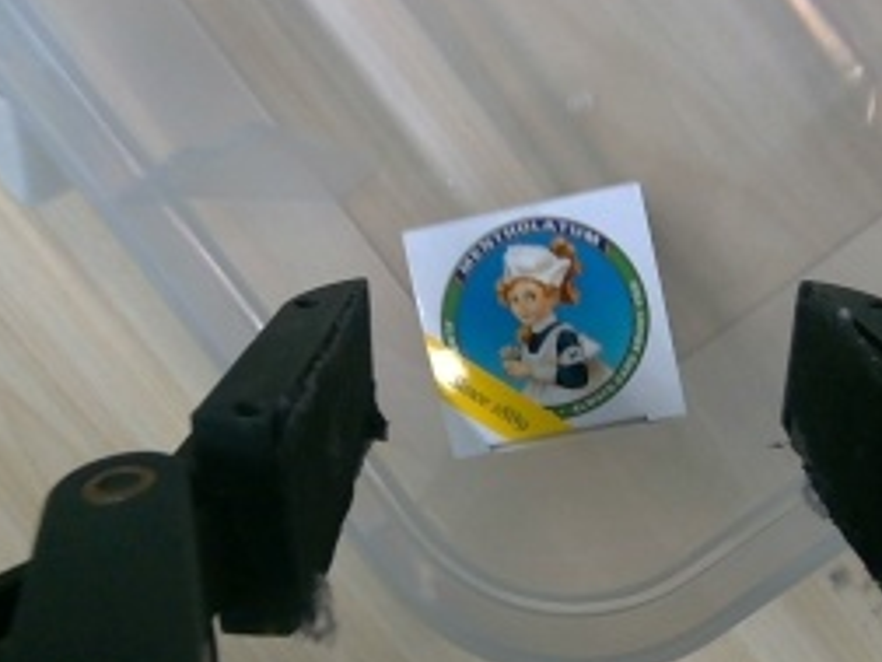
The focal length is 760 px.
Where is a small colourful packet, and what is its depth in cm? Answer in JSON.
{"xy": [540, 302], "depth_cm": 14.0}
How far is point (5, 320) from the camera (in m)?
0.21
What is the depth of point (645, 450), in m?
0.21
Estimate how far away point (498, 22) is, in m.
0.20
